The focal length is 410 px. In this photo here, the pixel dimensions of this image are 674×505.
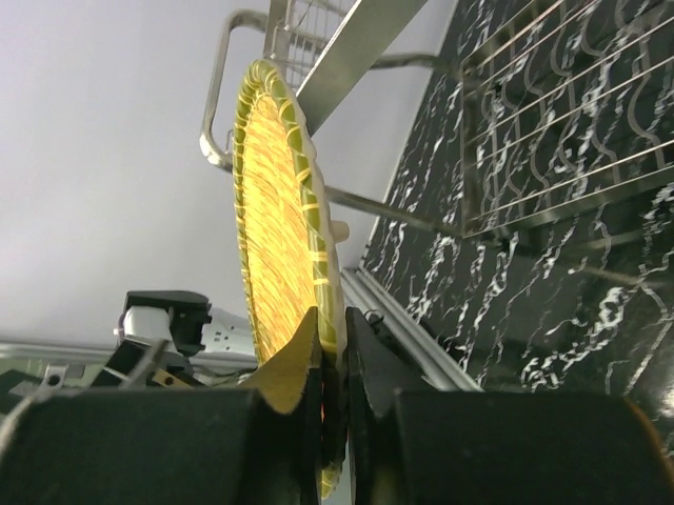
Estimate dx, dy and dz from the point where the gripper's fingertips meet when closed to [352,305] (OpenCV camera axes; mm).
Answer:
(27, 91, 789)

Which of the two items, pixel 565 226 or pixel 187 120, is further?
pixel 187 120

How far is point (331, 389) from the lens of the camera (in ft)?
0.345

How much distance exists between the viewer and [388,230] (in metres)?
0.874

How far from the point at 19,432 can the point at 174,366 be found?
0.404m

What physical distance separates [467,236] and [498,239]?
0.150 ft

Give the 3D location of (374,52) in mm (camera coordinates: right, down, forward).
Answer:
(20, -122, 244)

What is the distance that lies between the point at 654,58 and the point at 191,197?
766 millimetres

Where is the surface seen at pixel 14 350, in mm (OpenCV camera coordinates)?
(-669, 192, 834)

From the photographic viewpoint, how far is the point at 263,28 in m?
0.486

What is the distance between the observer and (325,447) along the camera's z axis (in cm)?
10.5

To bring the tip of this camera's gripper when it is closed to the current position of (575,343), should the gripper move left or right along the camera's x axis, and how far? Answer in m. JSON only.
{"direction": "right", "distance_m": 0.262}

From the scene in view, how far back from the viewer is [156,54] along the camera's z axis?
2.414 feet

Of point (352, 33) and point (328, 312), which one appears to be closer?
point (328, 312)

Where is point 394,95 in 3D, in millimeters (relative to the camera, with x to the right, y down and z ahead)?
(117, -356, 904)

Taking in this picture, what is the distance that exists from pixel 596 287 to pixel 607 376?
9.3 cm

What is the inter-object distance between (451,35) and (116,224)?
2.483 feet

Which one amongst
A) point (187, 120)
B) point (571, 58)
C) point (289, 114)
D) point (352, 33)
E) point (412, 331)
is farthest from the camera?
point (187, 120)

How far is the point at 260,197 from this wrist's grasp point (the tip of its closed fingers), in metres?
0.099

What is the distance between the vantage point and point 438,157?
2.476 ft

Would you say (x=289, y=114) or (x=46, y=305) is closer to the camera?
(x=289, y=114)

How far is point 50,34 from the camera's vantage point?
0.681m

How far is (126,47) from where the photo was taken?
0.719 meters

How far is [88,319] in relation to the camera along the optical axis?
87.2 cm

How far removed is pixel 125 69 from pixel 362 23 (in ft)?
2.216

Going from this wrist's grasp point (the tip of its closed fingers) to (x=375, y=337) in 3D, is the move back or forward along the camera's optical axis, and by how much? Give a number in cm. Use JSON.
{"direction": "back", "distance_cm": 4.3}

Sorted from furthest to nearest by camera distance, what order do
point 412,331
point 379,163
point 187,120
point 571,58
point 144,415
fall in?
1. point 379,163
2. point 187,120
3. point 412,331
4. point 571,58
5. point 144,415
